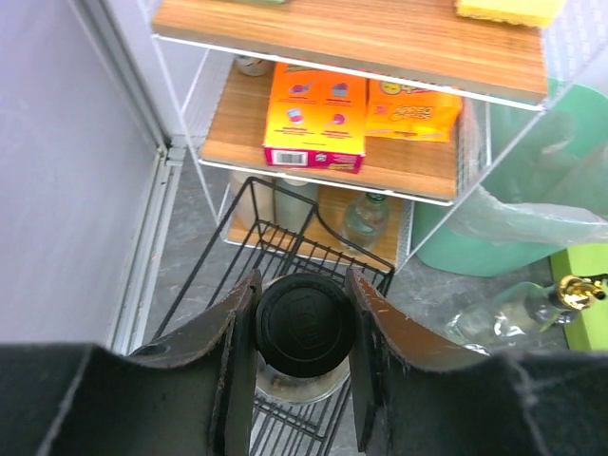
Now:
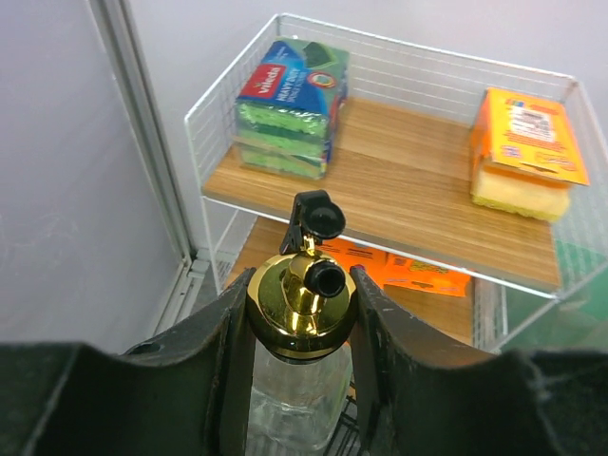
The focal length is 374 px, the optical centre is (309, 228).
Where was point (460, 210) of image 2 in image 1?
[443, 25]
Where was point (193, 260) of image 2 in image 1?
[168, 149]
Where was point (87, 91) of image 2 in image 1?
out of view
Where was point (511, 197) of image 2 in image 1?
[500, 0]
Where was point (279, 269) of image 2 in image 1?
moved
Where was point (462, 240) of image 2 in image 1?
[445, 56]
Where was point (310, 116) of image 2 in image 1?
out of view
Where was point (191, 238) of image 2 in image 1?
[163, 126]
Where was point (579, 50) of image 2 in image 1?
out of view
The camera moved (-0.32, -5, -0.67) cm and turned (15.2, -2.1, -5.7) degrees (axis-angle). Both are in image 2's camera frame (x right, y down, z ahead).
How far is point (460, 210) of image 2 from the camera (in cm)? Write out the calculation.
Same point in image 1: (443, 25)
Lens distortion: small
Without the rotation = (443, 25) rotated by (-15.2, 2.1, 5.7) degrees = (459, 151)
Shift in y = 151 - 210 = -59 px
Pixels from centre = 151 - 228 = -77 px
Depth = (focal length × move down - pixels from centre × move ahead) / shift = (374 × (-5) - (-77) × (-0.67)) / (-59) = (-1870 - 51.59) / (-59) = -1921.59 / (-59) = 32.6 cm
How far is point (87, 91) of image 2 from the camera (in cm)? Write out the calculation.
Same point in image 1: out of view, so can't triangulate
Depth by eye ≈ 42.6 cm
